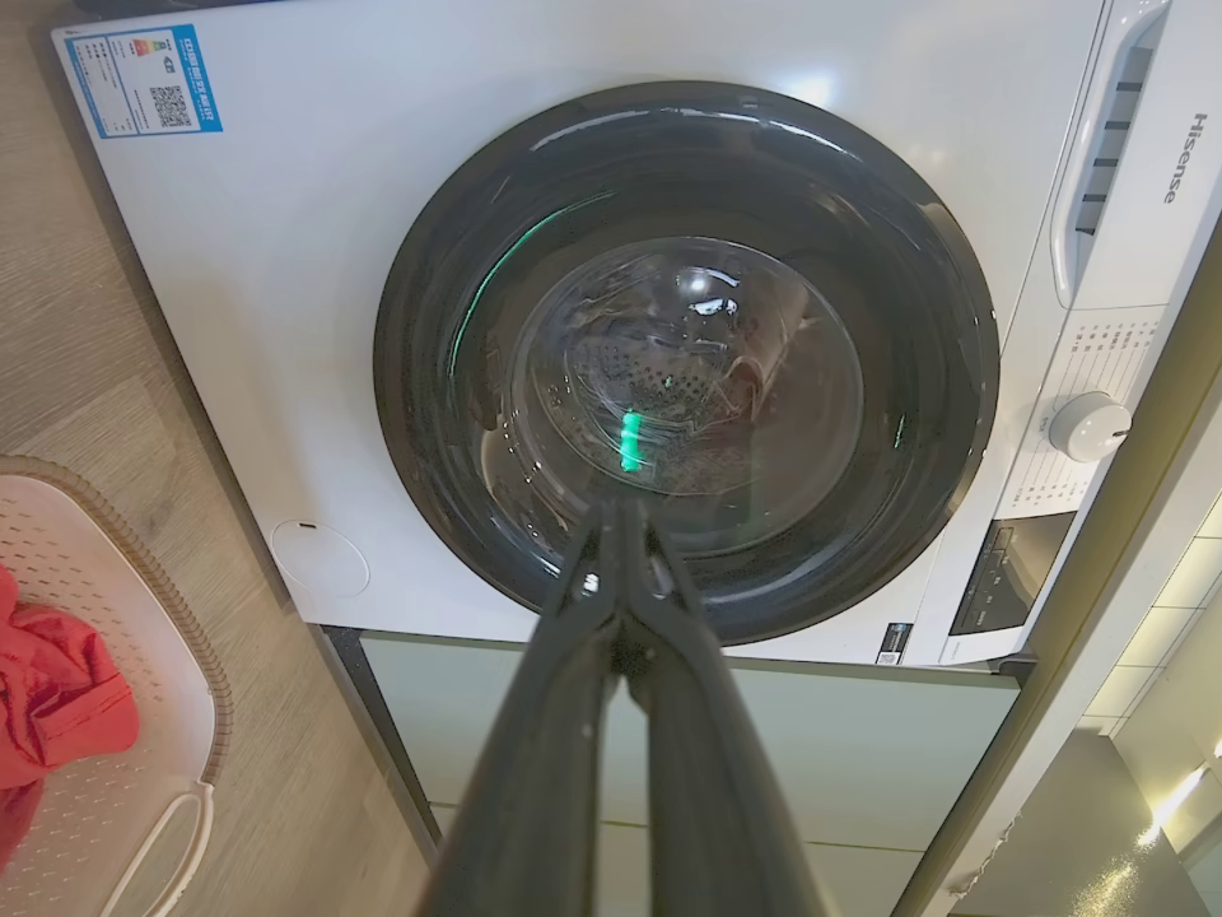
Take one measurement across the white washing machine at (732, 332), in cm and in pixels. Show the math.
Actual size ≈ 79.2 cm
Endpoints: (172, 332), (1166, 332)
Apparent size = 1166 − 172 = 994 px
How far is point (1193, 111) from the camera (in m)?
0.355
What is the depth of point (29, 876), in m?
0.375
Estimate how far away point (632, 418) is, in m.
0.544
